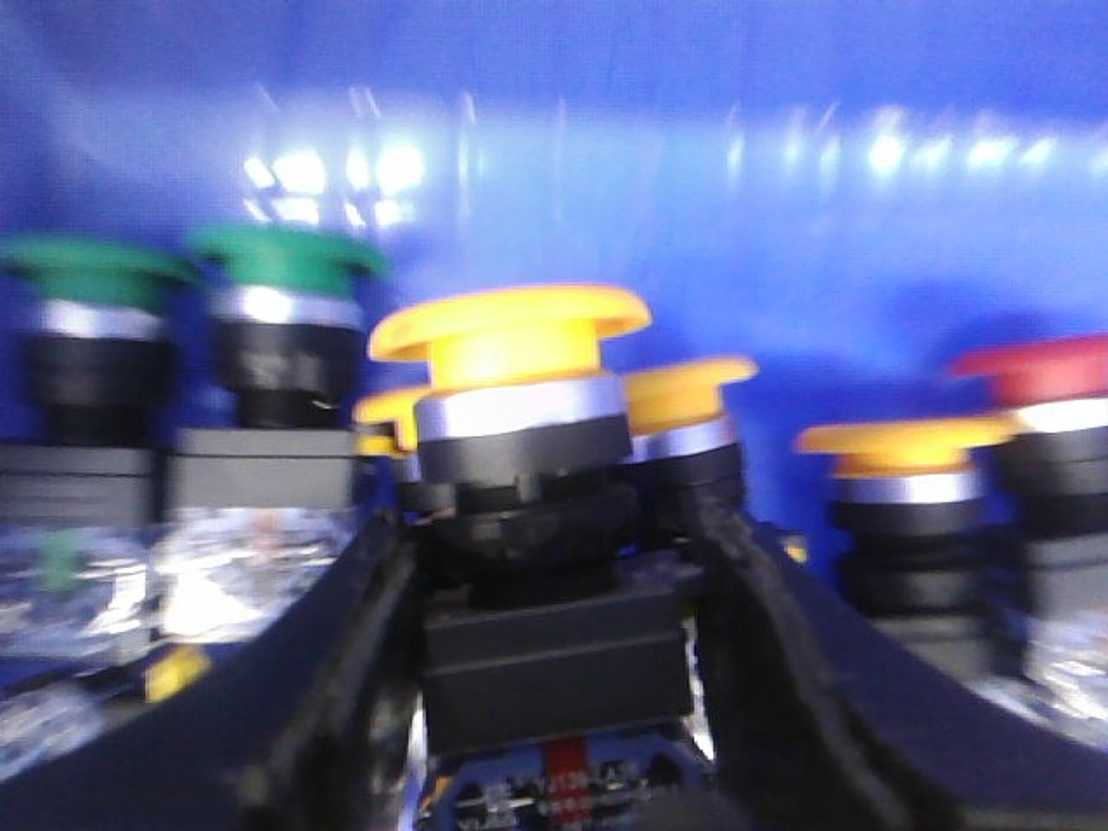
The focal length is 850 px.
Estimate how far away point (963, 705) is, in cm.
7.2
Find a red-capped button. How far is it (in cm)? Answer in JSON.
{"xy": [1067, 367], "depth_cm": 16.4}
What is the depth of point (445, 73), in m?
0.199
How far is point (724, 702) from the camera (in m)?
0.105
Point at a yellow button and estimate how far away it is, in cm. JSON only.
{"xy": [670, 397], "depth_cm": 16.0}
